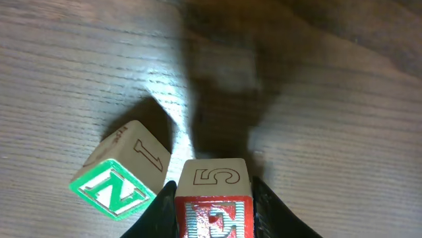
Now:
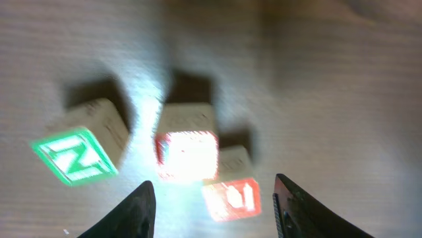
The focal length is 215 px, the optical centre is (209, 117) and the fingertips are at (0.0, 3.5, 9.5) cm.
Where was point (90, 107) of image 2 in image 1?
[119, 133]
